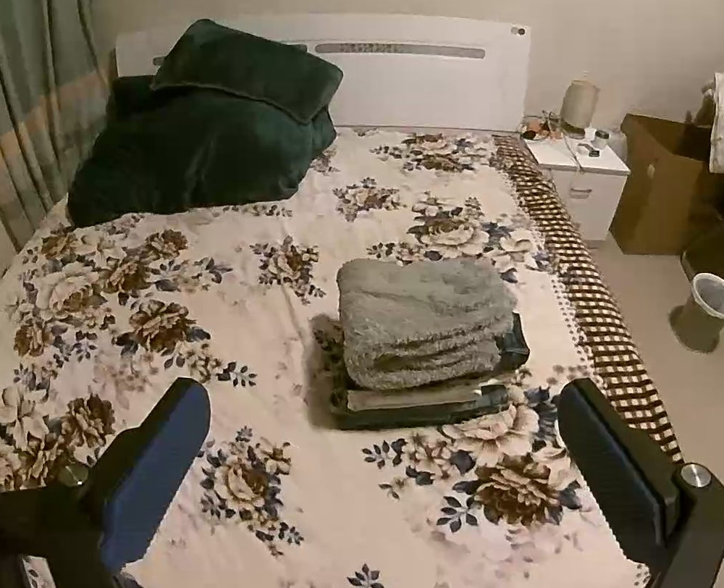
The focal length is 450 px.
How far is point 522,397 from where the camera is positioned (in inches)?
35.72

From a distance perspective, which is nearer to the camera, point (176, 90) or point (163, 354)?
point (163, 354)

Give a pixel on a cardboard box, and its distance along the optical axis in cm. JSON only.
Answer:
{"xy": [660, 189], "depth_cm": 174.8}

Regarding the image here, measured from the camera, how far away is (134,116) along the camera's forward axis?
1518 millimetres

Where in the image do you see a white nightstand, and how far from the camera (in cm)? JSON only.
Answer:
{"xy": [583, 178], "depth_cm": 179.4}

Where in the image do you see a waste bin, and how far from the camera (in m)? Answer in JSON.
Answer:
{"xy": [711, 300], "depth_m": 1.520}

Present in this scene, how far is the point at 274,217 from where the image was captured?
1.395 meters

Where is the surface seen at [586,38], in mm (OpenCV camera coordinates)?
(1080, -1200, 1662)

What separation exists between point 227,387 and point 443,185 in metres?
1.034

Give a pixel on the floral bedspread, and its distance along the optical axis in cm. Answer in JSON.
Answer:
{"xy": [174, 311], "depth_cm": 109.1}

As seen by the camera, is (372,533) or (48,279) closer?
(372,533)

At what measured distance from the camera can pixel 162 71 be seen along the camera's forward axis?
1579 millimetres

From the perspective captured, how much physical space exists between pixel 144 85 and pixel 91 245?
33.71 inches

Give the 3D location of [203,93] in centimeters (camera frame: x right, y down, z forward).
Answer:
(-61.8, -75.3, 149.5)

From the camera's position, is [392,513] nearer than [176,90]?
Yes

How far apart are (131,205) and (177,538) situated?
1.129 metres

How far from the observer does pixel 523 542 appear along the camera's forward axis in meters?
0.681

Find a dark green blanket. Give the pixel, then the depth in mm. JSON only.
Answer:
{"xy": [203, 138], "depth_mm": 1394}

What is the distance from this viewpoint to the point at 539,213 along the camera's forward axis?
141.2cm

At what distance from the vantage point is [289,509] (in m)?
0.742

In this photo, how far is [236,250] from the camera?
1273 millimetres

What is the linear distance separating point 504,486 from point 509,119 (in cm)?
171.1
